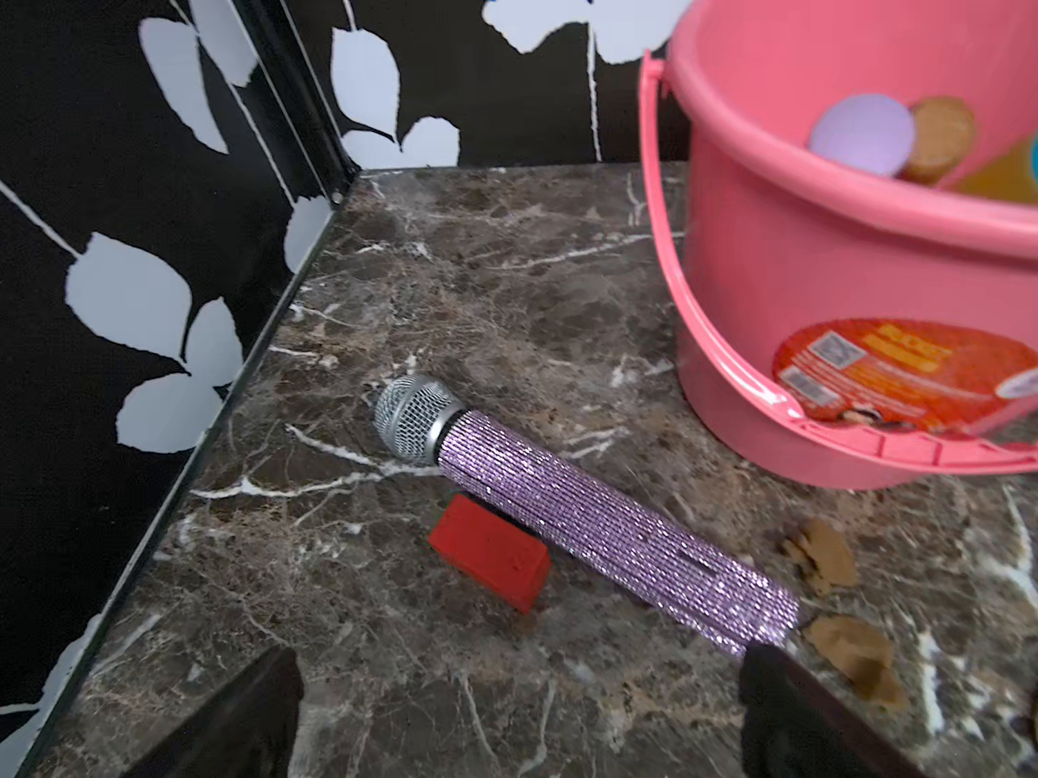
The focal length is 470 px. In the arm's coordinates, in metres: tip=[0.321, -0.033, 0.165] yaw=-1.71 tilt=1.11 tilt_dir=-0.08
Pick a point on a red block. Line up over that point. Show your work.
Red block: at (475, 539)
Going straight down, the gripper lands at: (551, 722)
Error right in the picture: about -0.033 m
Error up in the picture: about 0.072 m
Picture right, in the arm's axes = (cos(yaw), sin(yaw)) = (cos(-1.71), sin(-1.71)) = (-0.139, -0.990)
Picture up, in the arm's axes = (-sin(yaw), cos(yaw)) = (0.990, -0.139)
Move = error right * picture right + error up * picture up = -0.033 * (-0.139, -0.990) + 0.072 * (0.990, -0.139) = (0.076, 0.023) m
Target = tip + move = (0.321, -0.033) + (0.076, 0.023) = (0.397, -0.010) m
Distance to move = sqrt(0.076^2 + 0.023^2) = 0.079 m
Lined up before moving (within 0.02 m)? 0.079 >= 0.02, so no
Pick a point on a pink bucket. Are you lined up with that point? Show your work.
Pink bucket: at (912, 308)
Going straight down, the gripper lands at: (551, 722)
Error right in the picture: about 0.123 m
Error up in the picture: about 0.090 m
Picture right, in the arm's axes = (cos(yaw), sin(yaw)) = (cos(-1.71), sin(-1.71)) = (-0.139, -0.990)
Picture up, in the arm's axes = (-sin(yaw), cos(yaw)) = (0.990, -0.139)
Move = error right * picture right + error up * picture up = 0.123 * (-0.139, -0.990) + 0.090 * (0.990, -0.139) = (0.072, -0.134) m
Target = tip + move = (0.321, -0.033) + (0.072, -0.134) = (0.393, -0.167) m
Distance to move = sqrt(0.072^2 + (-0.134)^2) = 0.152 m
Lined up (within 0.02 m)? 0.152 >= 0.02, so no
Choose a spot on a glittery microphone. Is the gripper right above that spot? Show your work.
Glittery microphone: at (724, 599)
Going straight down, the gripper lands at: (551, 722)
Error right in the picture: about 0.078 m
Error up in the picture: about 0.039 m
Picture right, in the arm's axes = (cos(yaw), sin(yaw)) = (cos(-1.71), sin(-1.71)) = (-0.139, -0.990)
Picture up, in the arm's axes = (-sin(yaw), cos(yaw)) = (0.990, -0.139)
Move = error right * picture right + error up * picture up = 0.078 * (-0.139, -0.990) + 0.039 * (0.990, -0.139) = (0.028, -0.083) m
Target = tip + move = (0.321, -0.033) + (0.028, -0.083) = (0.349, -0.116) m
Distance to move = sqrt(0.028^2 + (-0.083)^2) = 0.088 m
Lined up (within 0.02 m)? 0.088 >= 0.02, so no
